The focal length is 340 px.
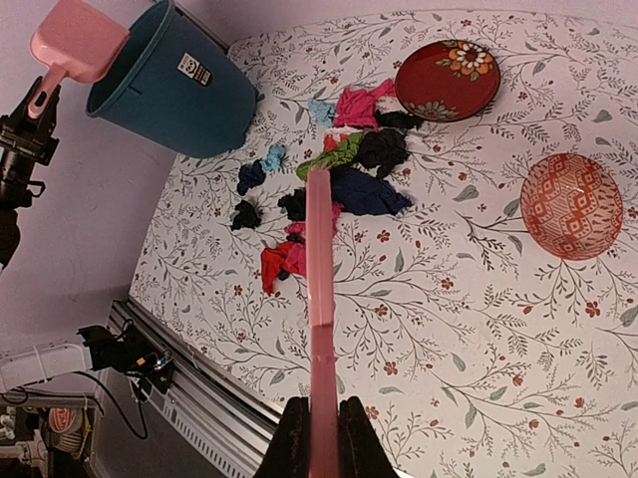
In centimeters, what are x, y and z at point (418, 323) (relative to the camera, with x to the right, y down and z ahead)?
(11.7, 10.2, 38.7)

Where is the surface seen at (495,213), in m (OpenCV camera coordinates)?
(0.210, -0.029, 0.372)

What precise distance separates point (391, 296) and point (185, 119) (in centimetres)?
42.3

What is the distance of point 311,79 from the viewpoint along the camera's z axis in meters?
0.59

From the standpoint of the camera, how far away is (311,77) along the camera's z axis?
0.59 metres

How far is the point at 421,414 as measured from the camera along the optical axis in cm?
35.3

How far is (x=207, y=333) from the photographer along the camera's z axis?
55.4 cm

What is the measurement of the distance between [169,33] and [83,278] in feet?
1.95

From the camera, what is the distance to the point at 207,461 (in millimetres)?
482

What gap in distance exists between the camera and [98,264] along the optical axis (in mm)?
704

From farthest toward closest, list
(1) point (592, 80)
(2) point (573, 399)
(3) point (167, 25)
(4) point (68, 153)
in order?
(4) point (68, 153)
(3) point (167, 25)
(1) point (592, 80)
(2) point (573, 399)

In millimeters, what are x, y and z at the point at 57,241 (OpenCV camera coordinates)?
(-592, 9, 607)

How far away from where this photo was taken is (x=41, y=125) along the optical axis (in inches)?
12.60

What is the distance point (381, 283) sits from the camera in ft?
1.39

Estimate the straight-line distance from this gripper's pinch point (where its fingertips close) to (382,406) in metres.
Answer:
0.33

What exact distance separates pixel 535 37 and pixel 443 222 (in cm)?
34.0

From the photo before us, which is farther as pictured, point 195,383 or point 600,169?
point 195,383

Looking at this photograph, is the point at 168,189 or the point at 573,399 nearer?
the point at 573,399

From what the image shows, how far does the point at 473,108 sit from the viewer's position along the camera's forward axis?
40.5 centimetres

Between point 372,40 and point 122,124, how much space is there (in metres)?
0.46

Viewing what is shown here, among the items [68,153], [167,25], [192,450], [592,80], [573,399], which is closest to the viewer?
[573,399]

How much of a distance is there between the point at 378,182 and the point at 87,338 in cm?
57.3

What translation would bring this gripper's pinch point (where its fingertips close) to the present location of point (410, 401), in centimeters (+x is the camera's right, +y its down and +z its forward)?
(10.5, 14.4, 27.1)

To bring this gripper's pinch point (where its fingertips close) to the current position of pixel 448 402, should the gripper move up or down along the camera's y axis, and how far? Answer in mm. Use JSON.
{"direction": "down", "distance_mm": 138}

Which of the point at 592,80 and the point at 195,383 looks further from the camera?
the point at 195,383

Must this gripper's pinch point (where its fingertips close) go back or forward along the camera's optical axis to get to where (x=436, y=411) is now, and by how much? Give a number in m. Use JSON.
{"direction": "forward", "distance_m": 0.252}

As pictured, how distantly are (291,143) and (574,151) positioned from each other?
0.44 metres
